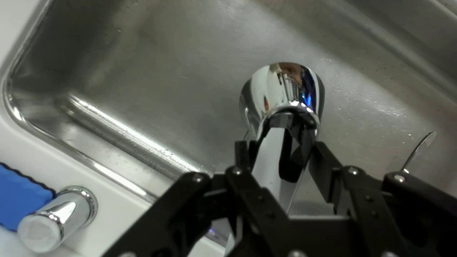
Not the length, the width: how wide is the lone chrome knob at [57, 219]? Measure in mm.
41 mm.
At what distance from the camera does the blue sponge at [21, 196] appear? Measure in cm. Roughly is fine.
30 cm.
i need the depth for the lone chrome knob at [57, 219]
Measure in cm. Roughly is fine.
27 cm.
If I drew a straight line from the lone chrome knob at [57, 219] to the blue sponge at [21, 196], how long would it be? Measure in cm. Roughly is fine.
7 cm.
